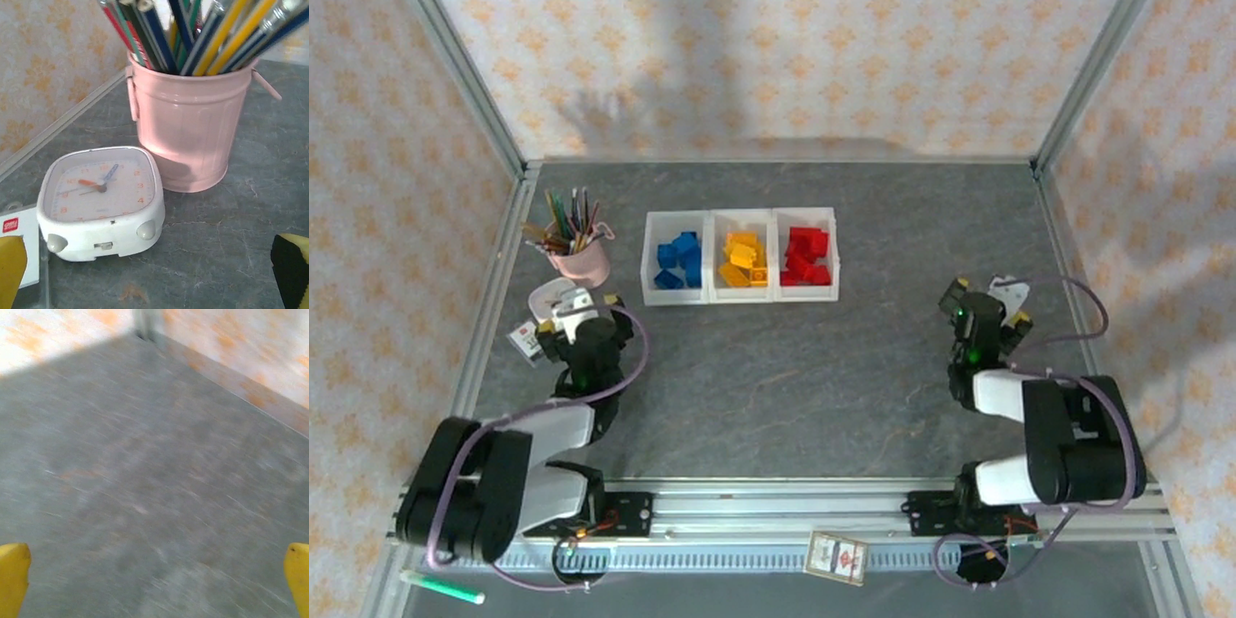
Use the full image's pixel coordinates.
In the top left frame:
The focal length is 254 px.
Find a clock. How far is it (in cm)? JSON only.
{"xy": [100, 203], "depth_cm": 18.0}
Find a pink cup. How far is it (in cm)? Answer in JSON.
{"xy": [187, 128], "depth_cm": 18.5}
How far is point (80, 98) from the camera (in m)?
0.44
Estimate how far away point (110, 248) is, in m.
0.17
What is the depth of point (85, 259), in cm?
17.3
